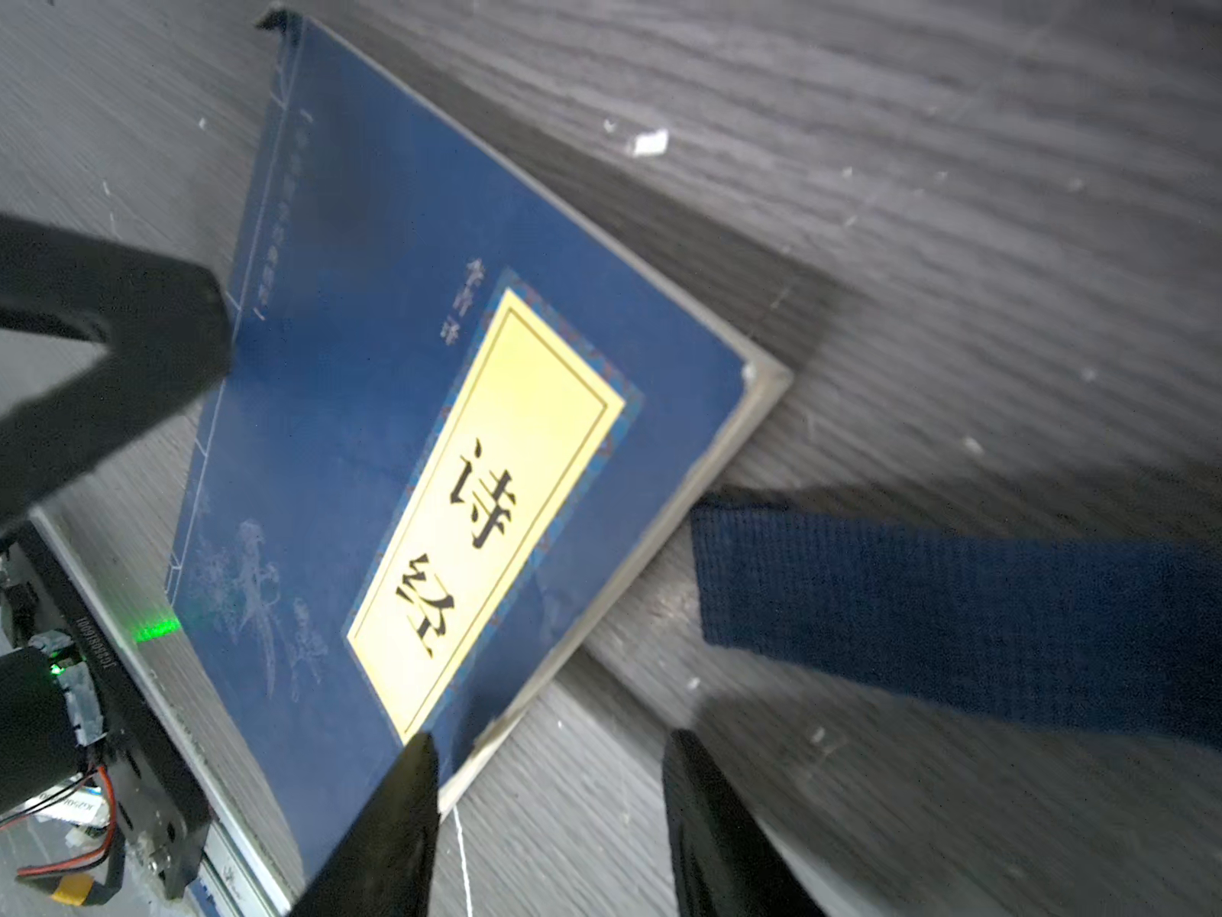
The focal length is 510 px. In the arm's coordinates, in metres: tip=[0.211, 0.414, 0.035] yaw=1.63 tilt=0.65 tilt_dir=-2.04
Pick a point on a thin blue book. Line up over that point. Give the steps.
Thin blue book: at (476, 415)
Spot straight below the gripper: (597, 704)
Error right in the picture ≈ -0.019 m
Error up in the picture ≈ 0.057 m
Picture right, in the arm's axes = (cos(yaw), sin(yaw)) = (cos(1.63), sin(1.63)) = (-0.059, 0.998)
Picture up, in the arm's axes = (-sin(yaw), cos(yaw)) = (-0.998, -0.059)
Move = error right × picture right + error up × picture up = -0.019 × (-0.059, 0.998) + 0.057 × (-0.998, -0.059) = (-0.056, -0.022) m
New position = tip + move = (0.211, 0.414) + (-0.056, -0.022) = (0.155, 0.392) m
Length of the move = √((-0.056)² + (-0.022)²) = 0.060 m
Lined up before the move (within 0.02 m)? 0.060 ≥ 0.02, so no
